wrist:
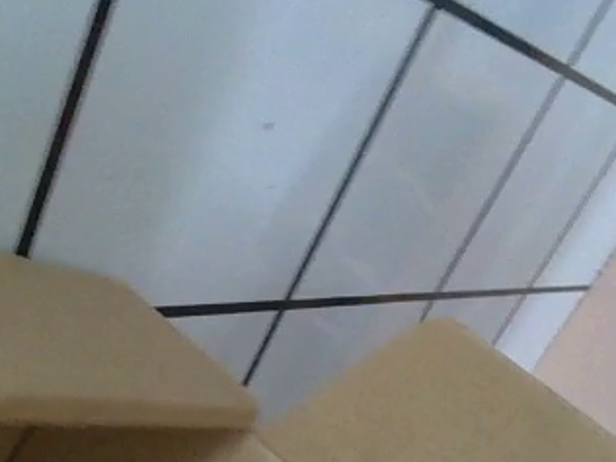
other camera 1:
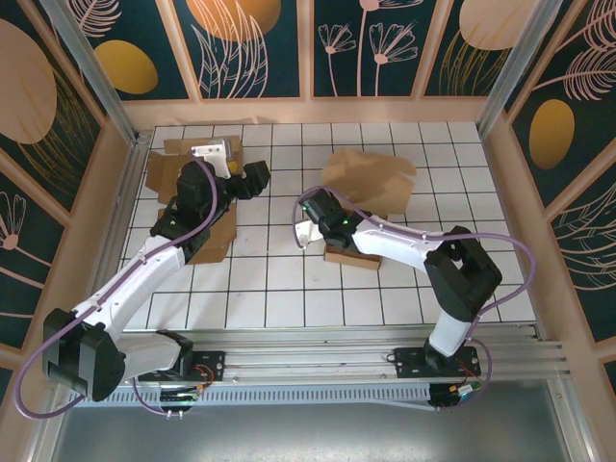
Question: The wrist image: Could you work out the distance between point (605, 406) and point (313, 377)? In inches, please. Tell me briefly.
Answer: approx 10.4 in

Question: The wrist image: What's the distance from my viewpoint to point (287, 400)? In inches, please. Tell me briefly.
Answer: Estimated at 11.1 in.

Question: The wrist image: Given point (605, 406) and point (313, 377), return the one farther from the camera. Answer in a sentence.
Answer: The farther one is point (605, 406).

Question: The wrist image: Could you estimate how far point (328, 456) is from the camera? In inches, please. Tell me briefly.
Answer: Close to 6.2 in.

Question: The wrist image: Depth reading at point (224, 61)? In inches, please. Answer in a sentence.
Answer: It's about 6.8 in away.

